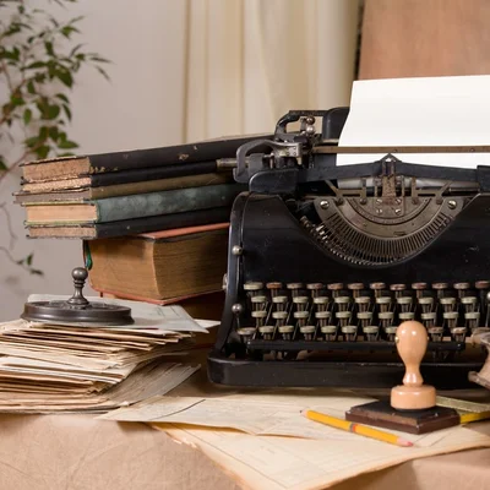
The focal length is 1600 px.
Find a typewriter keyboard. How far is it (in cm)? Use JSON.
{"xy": [365, 310], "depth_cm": 154.3}
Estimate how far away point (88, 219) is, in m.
1.68
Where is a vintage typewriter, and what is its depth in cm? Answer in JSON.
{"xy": [385, 254], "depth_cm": 161.6}
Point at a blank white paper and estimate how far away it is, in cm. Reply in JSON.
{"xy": [452, 118], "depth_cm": 172.6}
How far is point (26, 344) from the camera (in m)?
1.54
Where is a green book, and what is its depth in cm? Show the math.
Location: (131, 206)
Edge pixels: (26, 218), (244, 189)
Span in the image = √((244 − 26)² + (218 − 189)²) = 220 px
Physical span ≈ 23.8 cm
Depth = focal length × physical span / span in the image = 1600 × 23.8 / 220 = 173.1 cm
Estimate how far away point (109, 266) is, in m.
1.77
